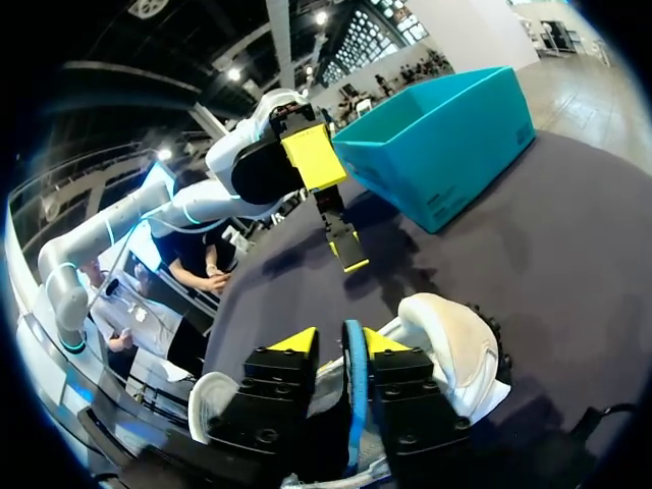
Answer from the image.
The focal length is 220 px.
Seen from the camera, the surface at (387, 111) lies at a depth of 48.5 cm.
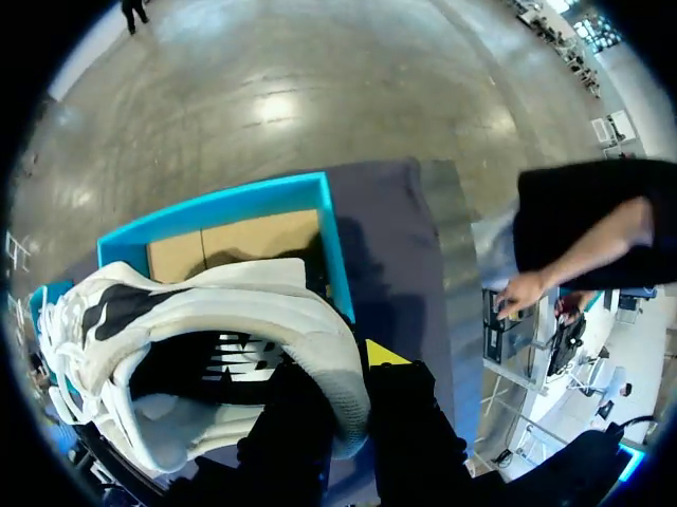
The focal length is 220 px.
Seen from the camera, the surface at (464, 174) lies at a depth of 134.5 cm.
